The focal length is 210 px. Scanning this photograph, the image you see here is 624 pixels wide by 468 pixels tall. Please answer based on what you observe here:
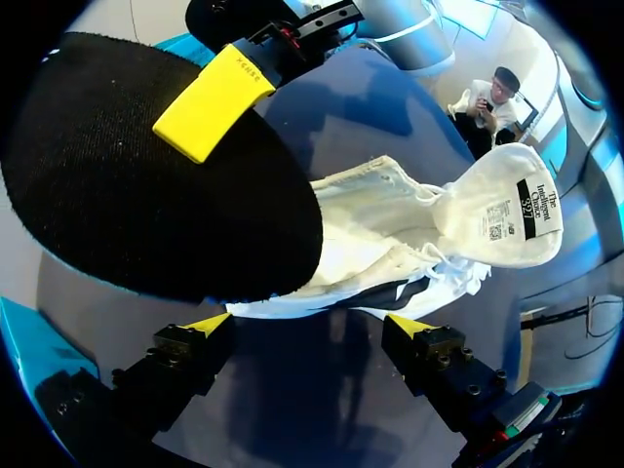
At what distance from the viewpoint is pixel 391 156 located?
27.6cm

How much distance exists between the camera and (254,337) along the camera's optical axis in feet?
0.552

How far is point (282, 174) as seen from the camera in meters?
0.081

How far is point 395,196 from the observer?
0.397 feet

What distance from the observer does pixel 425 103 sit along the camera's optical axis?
0.387m

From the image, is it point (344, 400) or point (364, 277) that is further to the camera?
point (344, 400)

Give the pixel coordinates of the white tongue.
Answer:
(497,209)

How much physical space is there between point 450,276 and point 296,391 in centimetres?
16.9

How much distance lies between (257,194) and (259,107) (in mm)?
318

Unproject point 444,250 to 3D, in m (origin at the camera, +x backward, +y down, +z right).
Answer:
(-0.112, 0.007, 0.085)

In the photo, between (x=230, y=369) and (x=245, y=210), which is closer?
(x=245, y=210)

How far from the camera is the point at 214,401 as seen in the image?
13.6 cm

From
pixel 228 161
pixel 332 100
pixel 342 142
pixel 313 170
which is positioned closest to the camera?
pixel 228 161

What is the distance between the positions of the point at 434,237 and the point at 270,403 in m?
0.205

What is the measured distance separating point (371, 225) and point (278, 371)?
0.518 ft

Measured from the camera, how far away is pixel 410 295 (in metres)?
0.143

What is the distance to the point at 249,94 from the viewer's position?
0.173 feet

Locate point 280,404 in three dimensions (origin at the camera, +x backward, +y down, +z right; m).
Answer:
(-0.144, 0.153, -0.028)
